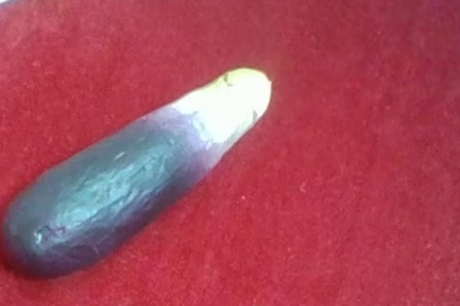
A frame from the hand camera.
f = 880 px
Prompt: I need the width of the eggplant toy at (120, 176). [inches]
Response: 1.5

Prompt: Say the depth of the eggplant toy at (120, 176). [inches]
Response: 14.4

